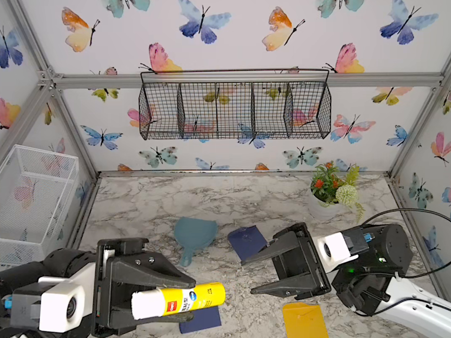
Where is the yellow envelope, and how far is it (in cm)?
(306, 328), 86.6 cm
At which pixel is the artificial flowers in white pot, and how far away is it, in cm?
(329, 186), 99.1 cm
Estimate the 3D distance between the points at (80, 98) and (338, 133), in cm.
89.1
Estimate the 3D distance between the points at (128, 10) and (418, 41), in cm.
79.7
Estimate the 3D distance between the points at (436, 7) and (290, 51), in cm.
38.0
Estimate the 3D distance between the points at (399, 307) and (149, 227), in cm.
80.9
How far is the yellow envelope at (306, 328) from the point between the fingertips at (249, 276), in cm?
55.9
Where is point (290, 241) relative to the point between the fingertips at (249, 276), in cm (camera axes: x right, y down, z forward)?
5.7, -4.3, 1.8
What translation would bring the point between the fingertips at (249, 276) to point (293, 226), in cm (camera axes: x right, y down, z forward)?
6.5, -6.1, 4.5
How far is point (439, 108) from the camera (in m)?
1.003
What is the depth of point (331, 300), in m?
0.919
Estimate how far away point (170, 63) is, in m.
0.939
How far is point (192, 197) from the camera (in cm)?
117.0
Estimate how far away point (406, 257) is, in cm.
43.2
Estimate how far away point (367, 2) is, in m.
0.815
